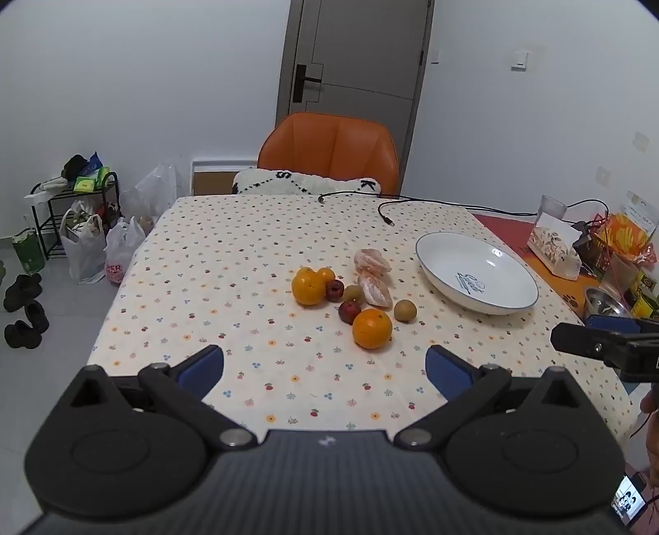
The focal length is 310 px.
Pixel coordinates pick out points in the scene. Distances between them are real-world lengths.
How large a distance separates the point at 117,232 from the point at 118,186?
0.547m

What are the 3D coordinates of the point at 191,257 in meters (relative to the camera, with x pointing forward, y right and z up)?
(0.410, -0.193, 0.025)

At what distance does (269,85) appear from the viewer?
149.5 cm

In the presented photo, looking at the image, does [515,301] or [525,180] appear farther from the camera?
[525,180]

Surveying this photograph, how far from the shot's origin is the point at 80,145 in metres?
1.319

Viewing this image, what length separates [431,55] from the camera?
146.9 cm

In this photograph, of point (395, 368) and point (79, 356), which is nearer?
point (395, 368)

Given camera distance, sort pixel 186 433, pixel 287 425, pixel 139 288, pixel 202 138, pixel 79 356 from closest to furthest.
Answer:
pixel 186 433, pixel 287 425, pixel 139 288, pixel 79 356, pixel 202 138

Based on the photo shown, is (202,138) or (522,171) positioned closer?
(522,171)

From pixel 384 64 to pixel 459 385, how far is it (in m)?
1.975

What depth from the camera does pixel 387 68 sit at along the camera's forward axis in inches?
61.03

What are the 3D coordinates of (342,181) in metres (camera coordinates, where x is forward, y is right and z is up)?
(0.978, 0.051, 0.308)

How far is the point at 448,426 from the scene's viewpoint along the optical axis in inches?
2.45

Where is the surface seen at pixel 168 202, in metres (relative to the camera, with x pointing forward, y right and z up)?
(1.471, -0.855, 0.393)

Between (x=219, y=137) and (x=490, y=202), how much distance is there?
4.943 ft

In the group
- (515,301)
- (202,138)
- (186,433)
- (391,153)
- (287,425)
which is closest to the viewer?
(186,433)

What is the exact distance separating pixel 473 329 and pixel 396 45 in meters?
1.874

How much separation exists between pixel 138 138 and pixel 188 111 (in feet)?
1.139

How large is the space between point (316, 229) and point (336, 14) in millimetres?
1622

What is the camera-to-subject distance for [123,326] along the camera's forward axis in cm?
28.0

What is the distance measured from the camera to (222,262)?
0.408m

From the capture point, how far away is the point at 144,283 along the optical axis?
0.345 m

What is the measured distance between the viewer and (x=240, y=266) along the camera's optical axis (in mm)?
407
